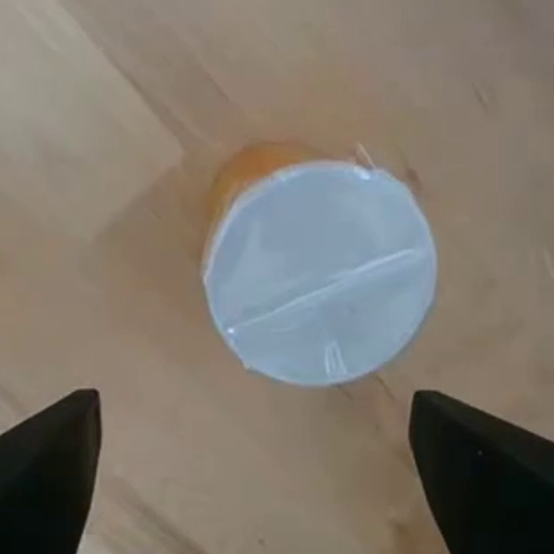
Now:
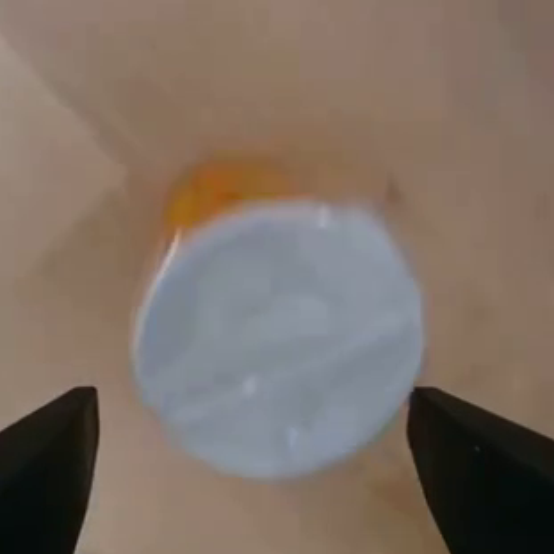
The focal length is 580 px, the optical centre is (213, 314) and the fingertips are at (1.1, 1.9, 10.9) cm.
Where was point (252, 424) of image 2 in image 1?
[298, 336]
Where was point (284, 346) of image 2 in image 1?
[326, 272]
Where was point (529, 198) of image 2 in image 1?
[531, 182]
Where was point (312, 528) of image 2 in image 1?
[330, 481]
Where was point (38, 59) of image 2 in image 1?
[114, 54]
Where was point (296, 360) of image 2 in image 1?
[335, 285]
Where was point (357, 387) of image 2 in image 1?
[381, 311]
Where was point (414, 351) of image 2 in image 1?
[429, 280]
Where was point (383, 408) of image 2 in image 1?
[398, 336]
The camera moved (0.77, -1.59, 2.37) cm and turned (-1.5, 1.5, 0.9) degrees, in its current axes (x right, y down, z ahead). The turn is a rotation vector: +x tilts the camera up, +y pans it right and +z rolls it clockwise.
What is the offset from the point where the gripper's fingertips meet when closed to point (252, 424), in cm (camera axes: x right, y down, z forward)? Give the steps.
Same point in image 1: (298, 336)
Lens distortion: small
With the camera's turn undone = (298, 336) rotated by (1.5, -1.5, -0.9) degrees = (283, 320)
Disparity in y = 320 − 424 = -104 px
Pixels from centre = 320 − 314 = 6 px
Depth = (focal length × move down − pixels from centre × move ahead) / disparity = (580 × (-1.59) − 6 × 2.37) / (-104) = (-922.2 − 14.22) / (-104) = -936.42 / (-104) = 9.0 cm
Right of the camera = (x − centre x) × depth / focal length = (252 − 213) × 9.0 / 580 = 0.6 cm
Down from the camera = (y − centre y) × depth / focal length = (424 − 314) × 9.0 / 580 = 1.7 cm
From the fingertips = (right, down, depth) − fingertips = (0.6, 1.7, 9.0) − (1.1, 1.9, 10.9) = (-0.5, -0.2, -1.9) cm
Between the fingers? yes
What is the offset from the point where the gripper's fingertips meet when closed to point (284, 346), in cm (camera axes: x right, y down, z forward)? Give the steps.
Same point in image 1: (326, 272)
Lens distortion: small
With the camera's turn undone = (326, 272) rotated by (1.5, -1.5, -0.9) degrees = (310, 255)
Disparity in y = 255 − 346 = -91 px
Pixels from centre = 255 − 314 = -59 px
Depth = (focal length × move down − pixels from centre × move ahead) / disparity = (580 × (-1.59) − (-59) × 2.37) / (-91) = (-922.2 − (-139.83)) / (-91) = -782.37 / (-91) = 8.6 cm
Right of the camera = (x − centre x) × depth / focal length = (284 − 213) × 8.6 / 580 = 1.1 cm
Down from the camera = (y − centre y) × depth / focal length = (346 − 314) × 8.6 / 580 = 0.5 cm
From the fingertips = (right, down, depth) − fingertips = (1.1, 0.5, 8.6) − (1.1, 1.9, 10.9) = (0.0, -1.4, -2.3) cm
Between the fingers? no
